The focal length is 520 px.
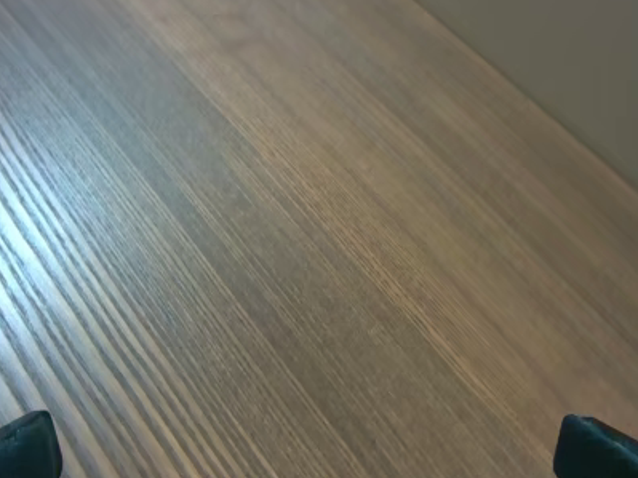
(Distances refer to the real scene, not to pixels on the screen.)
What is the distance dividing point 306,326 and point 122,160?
0.448 feet

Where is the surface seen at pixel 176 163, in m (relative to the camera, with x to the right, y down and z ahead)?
(-0.082, -0.044, 0.302)

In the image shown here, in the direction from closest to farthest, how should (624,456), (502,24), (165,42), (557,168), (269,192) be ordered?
(624,456), (269,192), (165,42), (557,168), (502,24)

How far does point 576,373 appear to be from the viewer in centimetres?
32.2

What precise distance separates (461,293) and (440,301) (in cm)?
2.0

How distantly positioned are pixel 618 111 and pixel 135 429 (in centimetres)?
54.0

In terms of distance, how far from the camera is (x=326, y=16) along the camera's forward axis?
1.670ft

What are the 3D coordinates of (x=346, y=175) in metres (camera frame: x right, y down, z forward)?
(0.019, -0.044, 0.359)

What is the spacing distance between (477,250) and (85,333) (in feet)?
0.844

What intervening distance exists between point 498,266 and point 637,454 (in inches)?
11.73

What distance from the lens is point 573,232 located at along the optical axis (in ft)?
1.419

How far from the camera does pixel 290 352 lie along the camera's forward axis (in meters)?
0.250

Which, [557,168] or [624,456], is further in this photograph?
[557,168]

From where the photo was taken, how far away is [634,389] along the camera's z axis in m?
0.335

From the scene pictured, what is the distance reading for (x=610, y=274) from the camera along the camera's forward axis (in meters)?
0.413

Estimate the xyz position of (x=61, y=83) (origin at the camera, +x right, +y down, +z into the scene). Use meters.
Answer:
(-0.151, -0.091, 0.306)

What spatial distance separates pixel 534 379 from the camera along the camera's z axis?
30.4cm

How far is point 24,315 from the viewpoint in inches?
8.34

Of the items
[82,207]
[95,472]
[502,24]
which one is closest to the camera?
[95,472]

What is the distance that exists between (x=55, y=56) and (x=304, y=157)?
0.166m

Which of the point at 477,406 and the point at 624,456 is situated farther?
the point at 477,406

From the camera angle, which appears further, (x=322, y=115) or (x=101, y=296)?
(x=322, y=115)

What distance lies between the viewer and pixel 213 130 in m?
0.333
